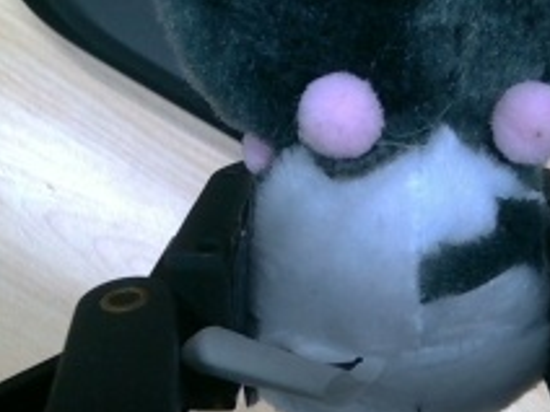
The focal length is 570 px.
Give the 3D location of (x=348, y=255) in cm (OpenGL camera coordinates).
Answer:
(1.0, -0.7, -7.7)

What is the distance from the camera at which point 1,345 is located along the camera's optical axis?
341mm

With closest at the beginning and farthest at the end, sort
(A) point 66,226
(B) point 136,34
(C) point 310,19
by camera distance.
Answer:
(C) point 310,19 → (B) point 136,34 → (A) point 66,226

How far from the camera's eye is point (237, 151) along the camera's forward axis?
30.7 cm

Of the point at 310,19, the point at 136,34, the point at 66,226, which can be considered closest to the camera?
the point at 310,19

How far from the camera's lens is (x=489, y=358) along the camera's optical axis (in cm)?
7.8

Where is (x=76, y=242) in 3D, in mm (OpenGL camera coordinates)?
(-108, -20, -327)

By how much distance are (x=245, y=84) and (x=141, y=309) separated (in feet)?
0.104

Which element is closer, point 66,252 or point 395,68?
point 395,68

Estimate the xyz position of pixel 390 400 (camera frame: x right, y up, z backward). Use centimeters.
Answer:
(1.6, -2.7, -7.8)

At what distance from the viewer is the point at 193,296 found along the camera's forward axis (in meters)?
0.078

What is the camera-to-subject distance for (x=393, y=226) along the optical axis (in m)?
0.074

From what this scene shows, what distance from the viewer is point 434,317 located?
7.5cm

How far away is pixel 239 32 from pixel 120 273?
273 millimetres

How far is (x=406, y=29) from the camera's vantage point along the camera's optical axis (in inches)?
2.61

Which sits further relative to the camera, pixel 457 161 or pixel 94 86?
pixel 94 86

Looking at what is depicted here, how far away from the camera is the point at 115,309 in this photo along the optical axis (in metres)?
0.073

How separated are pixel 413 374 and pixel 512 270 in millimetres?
20

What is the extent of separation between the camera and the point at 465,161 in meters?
0.074

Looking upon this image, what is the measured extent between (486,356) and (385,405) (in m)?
0.016

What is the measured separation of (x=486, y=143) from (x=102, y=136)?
0.896 feet

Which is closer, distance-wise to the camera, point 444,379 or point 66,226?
point 444,379
